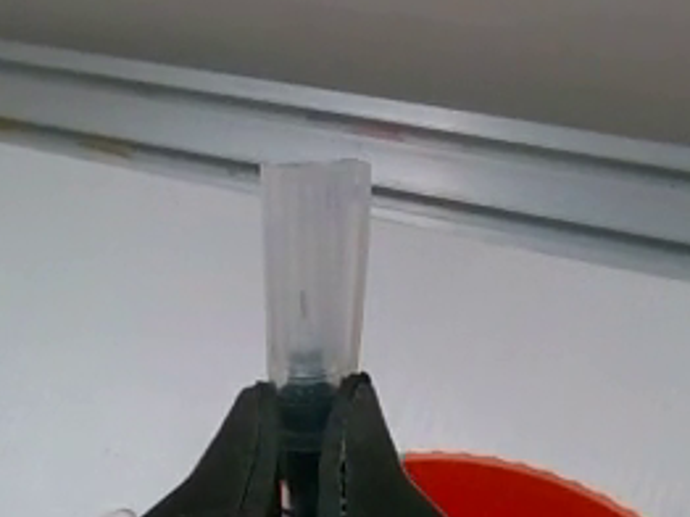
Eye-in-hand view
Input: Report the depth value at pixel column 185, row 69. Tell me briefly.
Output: Estimated at 43.4 cm.
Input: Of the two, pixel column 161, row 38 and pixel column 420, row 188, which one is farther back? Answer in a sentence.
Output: The more distant is pixel column 161, row 38.
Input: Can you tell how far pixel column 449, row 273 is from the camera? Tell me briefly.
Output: About 34.4 cm.
